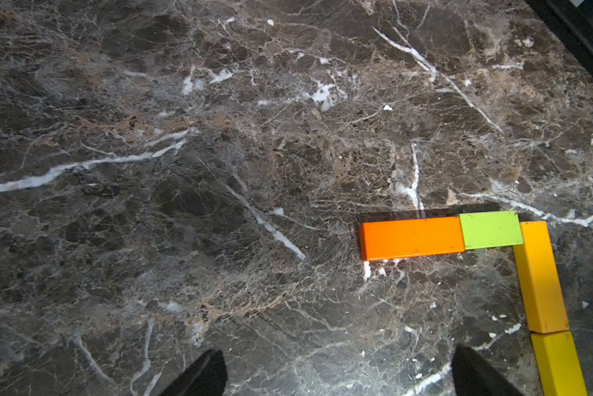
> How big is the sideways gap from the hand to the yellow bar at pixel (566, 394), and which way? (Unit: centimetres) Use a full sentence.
The arm's lateral step to align the jaws with the yellow bar at pixel (566, 394) is 19.1 centimetres to the right.
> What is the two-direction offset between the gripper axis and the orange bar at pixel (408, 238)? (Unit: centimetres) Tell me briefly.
It's 6.1 centimetres to the right and 3.2 centimetres down.
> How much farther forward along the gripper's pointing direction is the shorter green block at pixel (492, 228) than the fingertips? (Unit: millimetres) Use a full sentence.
The remaining forward travel before the fingers are even with the shorter green block at pixel (492, 228) is 141 millimetres.
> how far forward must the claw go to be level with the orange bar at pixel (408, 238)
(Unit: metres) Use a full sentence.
Moving straight along its axis, the tool tip reaches the level of the orange bar at pixel (408, 238) after 0.124 metres.
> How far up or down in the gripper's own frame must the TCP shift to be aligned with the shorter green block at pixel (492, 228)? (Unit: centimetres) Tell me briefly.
You'd move 3.3 centimetres down.
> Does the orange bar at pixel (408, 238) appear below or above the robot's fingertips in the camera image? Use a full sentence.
The orange bar at pixel (408, 238) appears above the robot's fingertips in the camera image.
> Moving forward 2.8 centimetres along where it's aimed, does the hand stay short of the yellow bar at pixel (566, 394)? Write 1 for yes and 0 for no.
1
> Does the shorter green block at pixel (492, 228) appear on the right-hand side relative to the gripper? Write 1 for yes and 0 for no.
1
